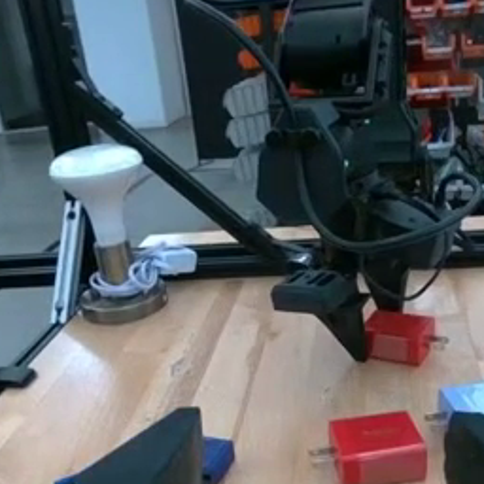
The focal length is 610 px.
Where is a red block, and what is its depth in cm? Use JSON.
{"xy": [379, 445], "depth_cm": 38.9}
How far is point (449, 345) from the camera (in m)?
0.542
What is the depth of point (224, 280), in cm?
73.9
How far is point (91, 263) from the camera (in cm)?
71.9
